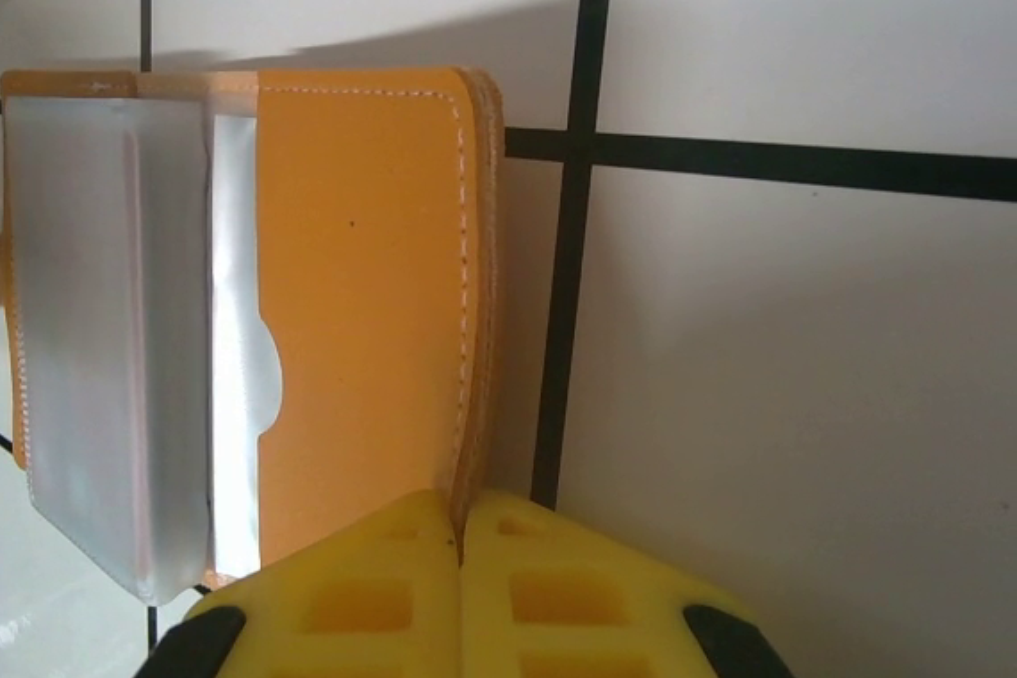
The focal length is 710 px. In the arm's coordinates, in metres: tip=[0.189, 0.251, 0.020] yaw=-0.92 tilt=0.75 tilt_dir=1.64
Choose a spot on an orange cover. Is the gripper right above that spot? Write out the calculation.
Orange cover: at (357, 284)
Spot straight below the gripper: (502, 506)
Error right in the image ≈ -0.013 m
Error up in the image ≈ 0.032 m
Image right, in the arm's axes = (cos(yaw), sin(yaw)) = (cos(-0.92), sin(-0.92)) = (0.606, -0.796)
Image up, in the arm's axes = (-sin(yaw), cos(yaw)) = (0.796, 0.606)
Move = error right * image right + error up * image up = -0.013 * (0.606, -0.796) + 0.032 * (0.796, 0.606) = (0.018, 0.030) m
Target = tip + move = (0.189, 0.251) + (0.018, 0.030) = (0.207, 0.281) m
Length of the move = sqrt(0.018^2 + 0.030^2) = 0.035 m
Lined up (within 0.02 m)? 0.035 >= 0.02, so no
